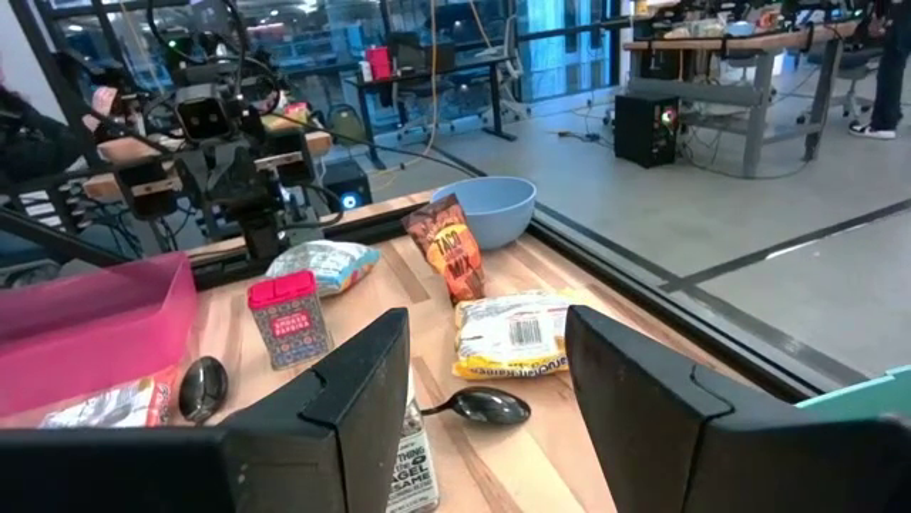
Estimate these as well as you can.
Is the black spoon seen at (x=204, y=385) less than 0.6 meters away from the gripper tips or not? yes
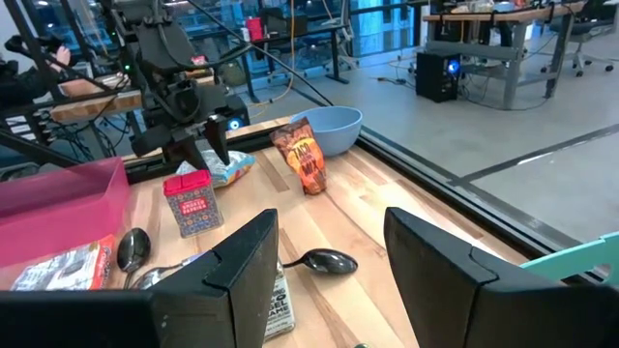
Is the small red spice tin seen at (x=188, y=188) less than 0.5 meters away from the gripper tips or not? yes
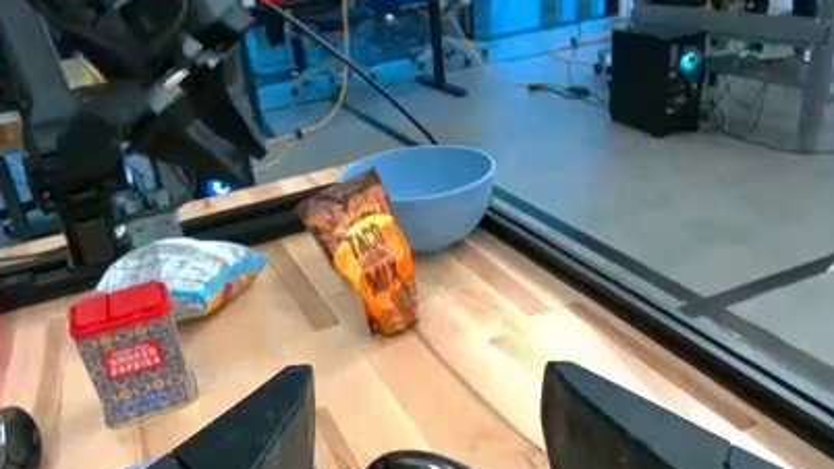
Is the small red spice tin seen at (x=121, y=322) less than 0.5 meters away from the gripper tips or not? yes
